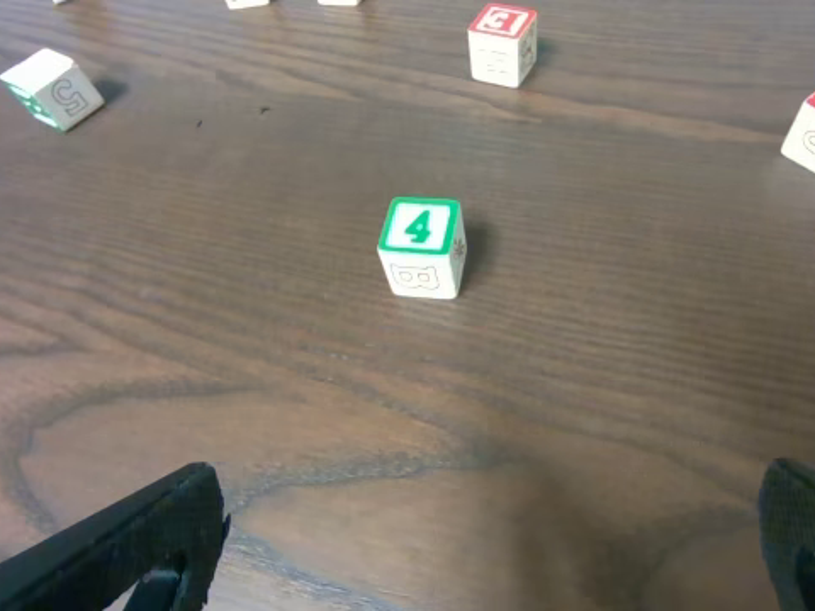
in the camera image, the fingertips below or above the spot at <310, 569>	Above.
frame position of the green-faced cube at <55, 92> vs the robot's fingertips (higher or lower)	Higher.
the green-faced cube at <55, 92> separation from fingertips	0.356 metres.
